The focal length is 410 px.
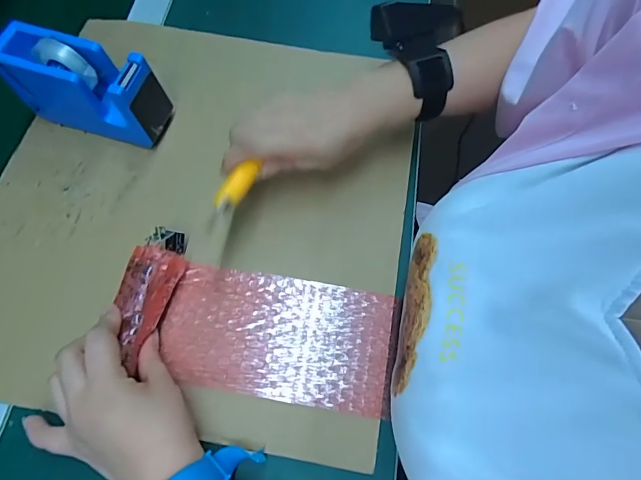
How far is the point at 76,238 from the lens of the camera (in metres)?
0.368

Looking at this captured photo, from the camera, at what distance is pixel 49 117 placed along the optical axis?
1.324 feet

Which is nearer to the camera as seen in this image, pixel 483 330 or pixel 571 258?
pixel 571 258

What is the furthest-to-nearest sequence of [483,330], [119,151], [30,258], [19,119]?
[19,119] > [119,151] > [30,258] > [483,330]

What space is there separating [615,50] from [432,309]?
0.499 ft

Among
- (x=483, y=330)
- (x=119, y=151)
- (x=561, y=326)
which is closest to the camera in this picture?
(x=561, y=326)

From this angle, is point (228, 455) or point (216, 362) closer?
point (228, 455)

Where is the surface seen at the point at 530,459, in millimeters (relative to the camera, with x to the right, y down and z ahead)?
(85, 89, 165)

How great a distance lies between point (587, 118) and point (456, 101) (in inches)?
6.10

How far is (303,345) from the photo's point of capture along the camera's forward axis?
33.6cm

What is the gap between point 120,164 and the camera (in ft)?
1.296

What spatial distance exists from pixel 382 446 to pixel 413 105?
275mm

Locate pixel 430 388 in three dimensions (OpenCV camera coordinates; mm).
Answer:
(56, 76, 209)

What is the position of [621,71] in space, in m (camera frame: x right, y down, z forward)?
(0.139, -0.078, 0.184)

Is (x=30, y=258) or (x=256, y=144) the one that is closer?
(x=256, y=144)

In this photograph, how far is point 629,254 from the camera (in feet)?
0.532

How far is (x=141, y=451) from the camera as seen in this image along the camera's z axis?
262 mm

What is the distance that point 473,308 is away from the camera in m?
0.208

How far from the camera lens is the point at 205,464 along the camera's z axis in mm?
276

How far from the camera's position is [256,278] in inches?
13.92

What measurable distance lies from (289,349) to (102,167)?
0.250 metres

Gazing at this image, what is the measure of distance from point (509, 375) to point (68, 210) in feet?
1.253
